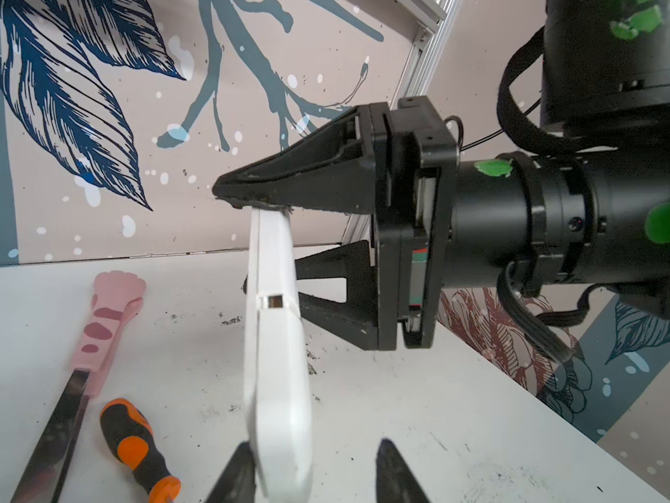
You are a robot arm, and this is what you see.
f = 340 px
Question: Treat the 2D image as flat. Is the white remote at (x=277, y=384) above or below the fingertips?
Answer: above

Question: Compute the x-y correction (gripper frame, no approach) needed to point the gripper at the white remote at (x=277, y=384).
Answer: left: 0.9 centimetres, up: 2.0 centimetres

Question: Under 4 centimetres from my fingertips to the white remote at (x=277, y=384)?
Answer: yes

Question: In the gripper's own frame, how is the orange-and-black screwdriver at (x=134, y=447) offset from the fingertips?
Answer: left: 11.5 centimetres, down: 11.3 centimetres, forward: 8.7 centimetres

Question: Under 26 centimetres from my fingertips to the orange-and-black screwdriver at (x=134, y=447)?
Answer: yes

